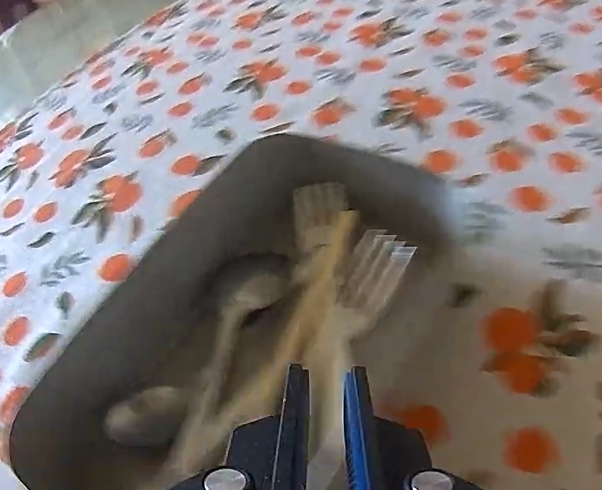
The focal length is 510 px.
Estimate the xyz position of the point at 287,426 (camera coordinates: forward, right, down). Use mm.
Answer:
(96, -3, 35)

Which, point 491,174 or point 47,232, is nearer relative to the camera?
point 491,174

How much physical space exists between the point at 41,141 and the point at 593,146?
452 millimetres

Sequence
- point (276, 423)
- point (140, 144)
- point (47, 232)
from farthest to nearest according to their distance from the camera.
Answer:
point (140, 144) → point (47, 232) → point (276, 423)

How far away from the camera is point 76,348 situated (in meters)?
0.201

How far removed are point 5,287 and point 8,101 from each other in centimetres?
31.1

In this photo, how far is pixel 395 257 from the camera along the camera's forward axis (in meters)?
0.242

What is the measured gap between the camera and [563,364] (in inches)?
8.25

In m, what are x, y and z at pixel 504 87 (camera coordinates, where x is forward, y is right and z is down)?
(0.355, 0.153, -0.121)

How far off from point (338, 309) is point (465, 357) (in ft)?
0.207

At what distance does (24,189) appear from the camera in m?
0.377

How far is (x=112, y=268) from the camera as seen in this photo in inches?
11.74

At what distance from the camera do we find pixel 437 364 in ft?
0.731

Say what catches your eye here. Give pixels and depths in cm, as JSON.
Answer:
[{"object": "grey metal tray", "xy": [126, 327], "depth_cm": 22.4}]

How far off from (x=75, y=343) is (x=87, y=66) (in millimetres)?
419

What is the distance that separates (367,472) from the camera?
82mm

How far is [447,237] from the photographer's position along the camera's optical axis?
239 millimetres

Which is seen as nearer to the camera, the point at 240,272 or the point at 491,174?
the point at 240,272
